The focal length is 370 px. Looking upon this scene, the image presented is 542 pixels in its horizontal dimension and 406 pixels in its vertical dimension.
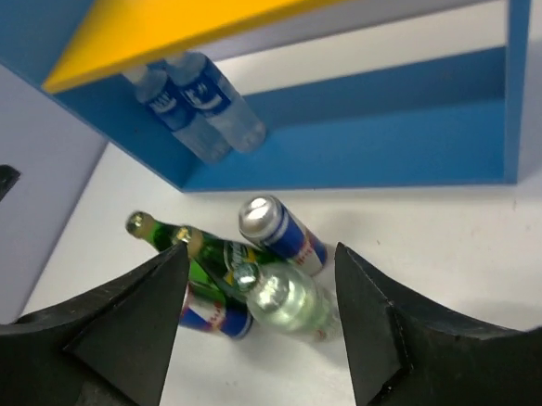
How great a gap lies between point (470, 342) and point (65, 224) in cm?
91.8

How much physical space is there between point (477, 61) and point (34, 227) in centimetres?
85.8

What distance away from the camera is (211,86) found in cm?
49.9

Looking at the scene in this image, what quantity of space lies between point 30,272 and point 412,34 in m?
0.85

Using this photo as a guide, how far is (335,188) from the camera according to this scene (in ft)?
1.65

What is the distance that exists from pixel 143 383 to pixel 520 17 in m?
0.29

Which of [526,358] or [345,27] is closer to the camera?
[526,358]

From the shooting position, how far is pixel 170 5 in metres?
0.37

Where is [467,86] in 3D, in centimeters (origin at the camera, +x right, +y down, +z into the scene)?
(24.9, -14.8, 46.1)

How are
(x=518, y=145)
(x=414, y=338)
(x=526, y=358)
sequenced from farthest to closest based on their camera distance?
(x=518, y=145), (x=414, y=338), (x=526, y=358)

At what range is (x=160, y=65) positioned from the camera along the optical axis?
51.8 centimetres

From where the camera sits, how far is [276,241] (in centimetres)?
37.4

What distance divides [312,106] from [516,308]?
0.39m

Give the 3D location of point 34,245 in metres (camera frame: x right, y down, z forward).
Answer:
(-0.503, 0.090, 0.770)

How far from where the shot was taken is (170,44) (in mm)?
332

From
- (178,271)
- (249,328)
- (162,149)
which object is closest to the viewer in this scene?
(178,271)

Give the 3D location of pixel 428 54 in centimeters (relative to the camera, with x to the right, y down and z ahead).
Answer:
(22.5, -21.3, 52.0)

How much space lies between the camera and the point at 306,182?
1.714ft

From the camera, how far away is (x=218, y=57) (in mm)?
786

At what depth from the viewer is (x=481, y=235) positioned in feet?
1.26

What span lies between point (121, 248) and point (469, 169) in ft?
1.92

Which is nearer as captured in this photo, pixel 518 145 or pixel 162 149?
pixel 518 145

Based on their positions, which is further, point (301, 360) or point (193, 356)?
point (193, 356)
